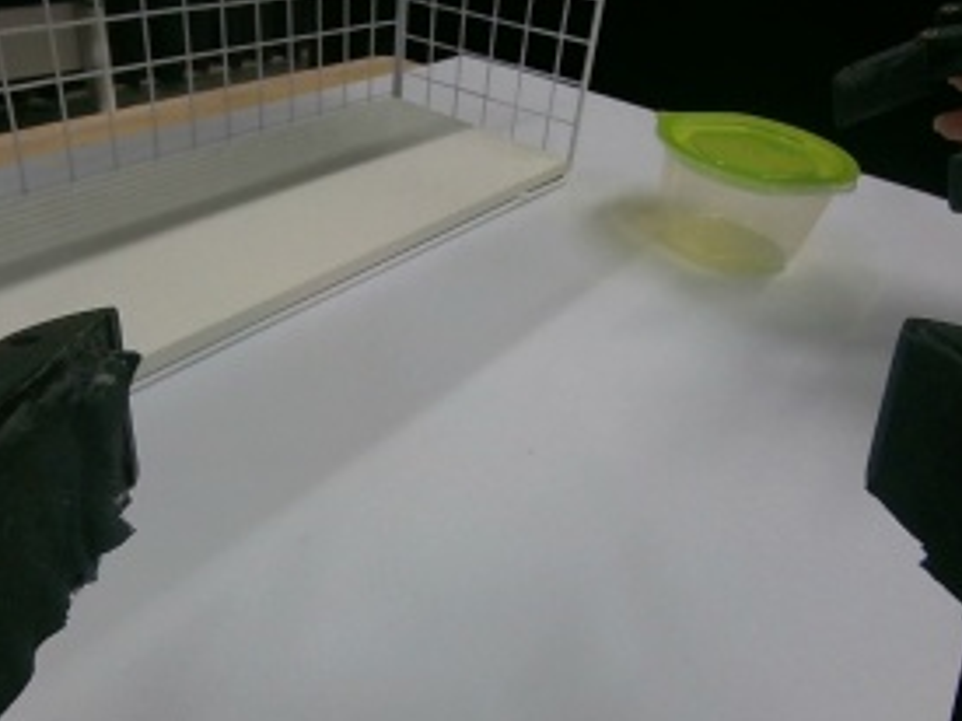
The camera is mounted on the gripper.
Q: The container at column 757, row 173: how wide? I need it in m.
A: About 0.082m.
